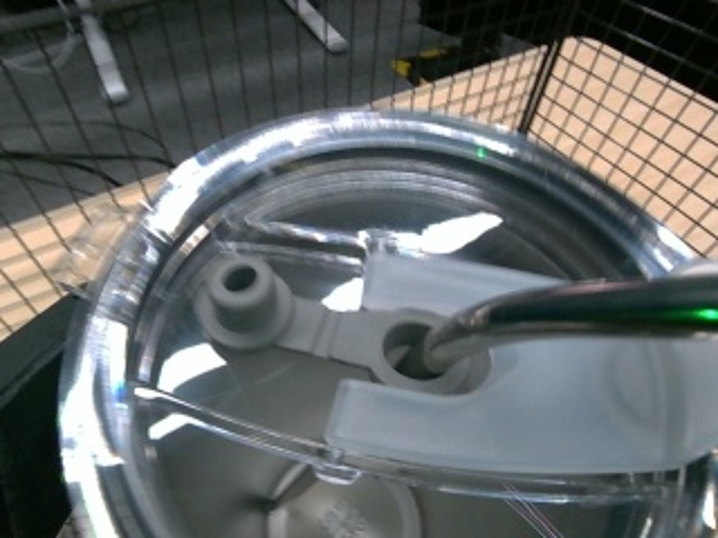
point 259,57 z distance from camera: 162.8 cm
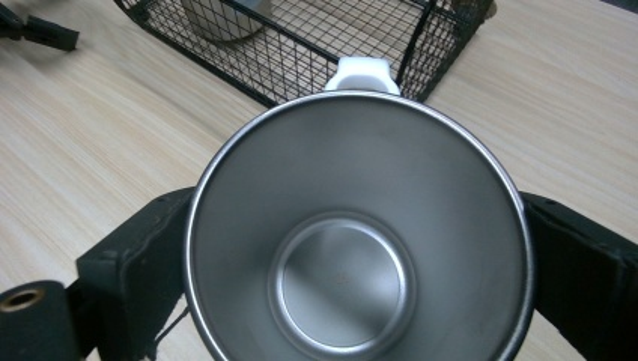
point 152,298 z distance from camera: 6.7 cm
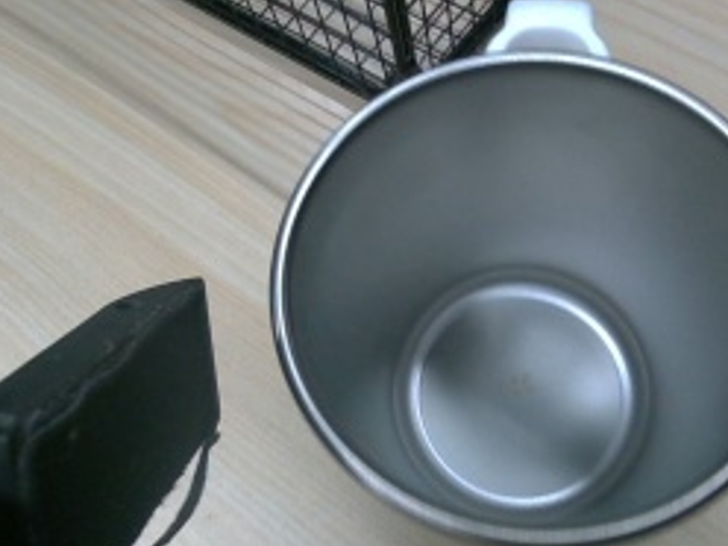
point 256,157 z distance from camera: 24.6 cm
